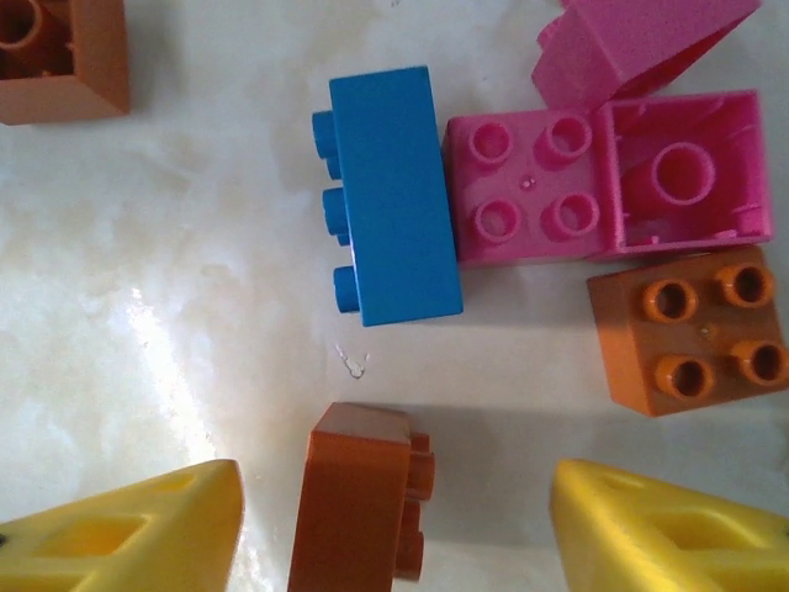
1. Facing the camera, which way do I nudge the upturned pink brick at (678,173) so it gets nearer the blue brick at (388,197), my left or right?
right
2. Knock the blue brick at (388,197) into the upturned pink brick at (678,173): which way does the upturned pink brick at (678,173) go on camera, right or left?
right
